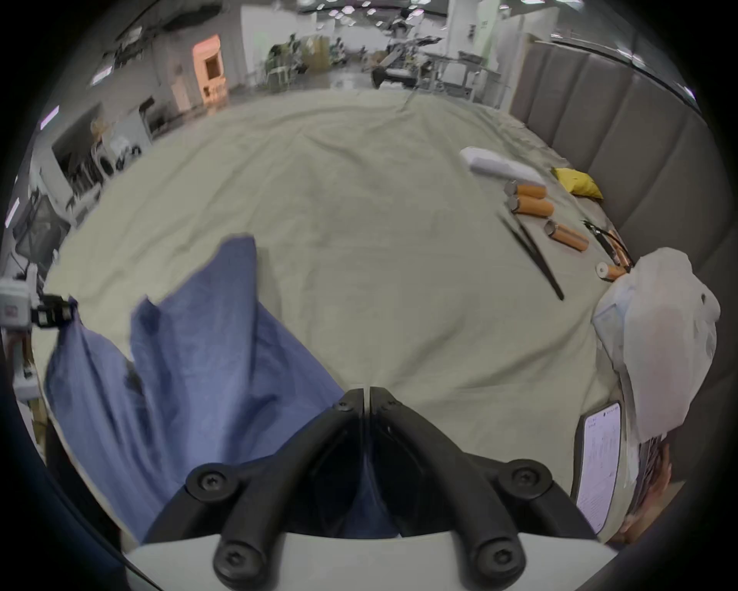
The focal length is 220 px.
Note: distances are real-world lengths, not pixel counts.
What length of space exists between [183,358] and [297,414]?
105mm

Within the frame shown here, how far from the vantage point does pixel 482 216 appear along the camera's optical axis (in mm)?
200

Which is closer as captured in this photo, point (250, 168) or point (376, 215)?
point (376, 215)

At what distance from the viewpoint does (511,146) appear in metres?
0.308

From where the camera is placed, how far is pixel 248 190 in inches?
8.49

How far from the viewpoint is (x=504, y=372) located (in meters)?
0.129

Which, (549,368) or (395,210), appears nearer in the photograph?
(549,368)

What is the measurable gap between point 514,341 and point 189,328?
256mm

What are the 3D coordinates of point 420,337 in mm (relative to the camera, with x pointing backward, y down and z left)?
(-141, 28, -35)

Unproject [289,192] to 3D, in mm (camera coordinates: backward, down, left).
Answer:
(-210, -111, 86)

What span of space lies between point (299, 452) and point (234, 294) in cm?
13.4

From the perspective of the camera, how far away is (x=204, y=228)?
0.620ft

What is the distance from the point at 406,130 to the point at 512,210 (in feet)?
0.751

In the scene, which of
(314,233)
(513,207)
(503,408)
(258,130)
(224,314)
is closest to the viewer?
(503,408)

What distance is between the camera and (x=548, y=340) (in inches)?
5.46

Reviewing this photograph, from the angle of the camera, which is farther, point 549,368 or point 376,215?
point 376,215

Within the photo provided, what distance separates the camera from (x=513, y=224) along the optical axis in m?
0.198

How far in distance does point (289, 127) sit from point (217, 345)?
400mm

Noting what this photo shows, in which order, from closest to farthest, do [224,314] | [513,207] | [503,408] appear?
[503,408] < [224,314] < [513,207]

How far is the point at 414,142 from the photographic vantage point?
0.274m

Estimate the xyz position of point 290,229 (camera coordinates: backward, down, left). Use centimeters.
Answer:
(-18.4, -5.9, 7.1)

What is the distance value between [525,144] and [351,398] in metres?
0.571

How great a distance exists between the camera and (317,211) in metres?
0.195
